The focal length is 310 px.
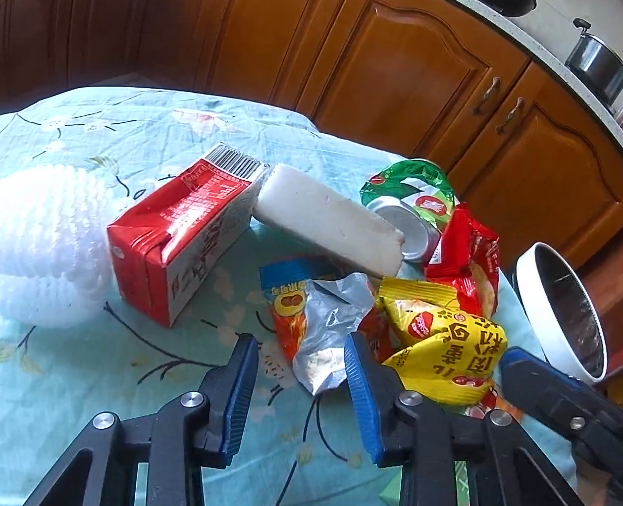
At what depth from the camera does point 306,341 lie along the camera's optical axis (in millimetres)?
134

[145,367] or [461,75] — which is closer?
[145,367]

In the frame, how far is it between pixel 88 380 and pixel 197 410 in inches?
2.79

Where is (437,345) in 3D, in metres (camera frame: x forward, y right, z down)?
(0.120, 0.053, 0.038)

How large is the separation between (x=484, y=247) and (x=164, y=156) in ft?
0.756

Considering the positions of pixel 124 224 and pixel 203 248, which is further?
pixel 203 248

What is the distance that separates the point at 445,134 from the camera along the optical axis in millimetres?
633

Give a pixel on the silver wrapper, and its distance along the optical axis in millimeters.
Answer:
[328, 326], 133 millimeters

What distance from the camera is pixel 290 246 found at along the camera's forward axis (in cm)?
18.8

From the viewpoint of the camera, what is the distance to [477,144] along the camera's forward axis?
60.5 centimetres

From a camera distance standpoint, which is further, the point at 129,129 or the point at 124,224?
the point at 129,129

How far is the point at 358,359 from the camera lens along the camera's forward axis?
0.100 m

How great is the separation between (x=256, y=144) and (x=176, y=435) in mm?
226

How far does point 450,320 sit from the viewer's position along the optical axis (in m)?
0.124

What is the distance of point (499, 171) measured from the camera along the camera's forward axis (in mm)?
607

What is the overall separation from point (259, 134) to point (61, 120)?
17.9 cm

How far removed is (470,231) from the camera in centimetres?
17.1

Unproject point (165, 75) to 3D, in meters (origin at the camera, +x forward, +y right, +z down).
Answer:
(0.930, -0.533, -0.668)
